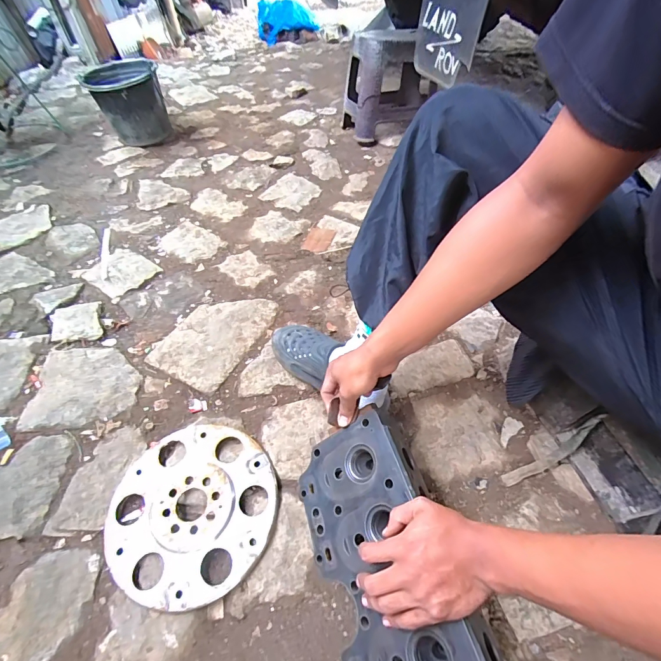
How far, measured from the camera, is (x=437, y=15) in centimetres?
100.5

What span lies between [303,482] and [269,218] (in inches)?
31.97

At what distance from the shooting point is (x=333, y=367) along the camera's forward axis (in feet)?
1.712

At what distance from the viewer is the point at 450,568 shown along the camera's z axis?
0.373 metres

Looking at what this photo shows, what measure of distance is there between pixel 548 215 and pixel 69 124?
1752mm

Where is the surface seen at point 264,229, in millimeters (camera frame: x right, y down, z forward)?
(-198, -302, 1076)

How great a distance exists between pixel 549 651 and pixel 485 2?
121.4 cm

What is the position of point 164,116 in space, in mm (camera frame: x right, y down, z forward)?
(-607, -781, 1321)

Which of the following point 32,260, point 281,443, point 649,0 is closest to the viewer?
point 649,0

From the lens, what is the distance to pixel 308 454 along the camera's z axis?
63.7 cm

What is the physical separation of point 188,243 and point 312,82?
4.127ft

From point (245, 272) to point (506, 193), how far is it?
0.723m

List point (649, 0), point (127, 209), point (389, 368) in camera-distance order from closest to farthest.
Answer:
point (649, 0)
point (389, 368)
point (127, 209)

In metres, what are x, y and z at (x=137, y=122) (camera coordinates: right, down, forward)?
(-0.671, -0.722, 1.259)

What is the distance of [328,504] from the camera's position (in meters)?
0.514

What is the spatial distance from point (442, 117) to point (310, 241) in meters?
0.646

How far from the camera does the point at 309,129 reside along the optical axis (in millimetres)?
1491

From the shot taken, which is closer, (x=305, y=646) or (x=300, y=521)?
(x=305, y=646)

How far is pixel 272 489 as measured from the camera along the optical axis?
1.975 ft

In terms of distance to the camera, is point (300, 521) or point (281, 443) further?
point (281, 443)

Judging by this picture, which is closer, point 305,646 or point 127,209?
point 305,646

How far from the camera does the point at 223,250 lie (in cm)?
101.3

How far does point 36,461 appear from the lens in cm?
62.2
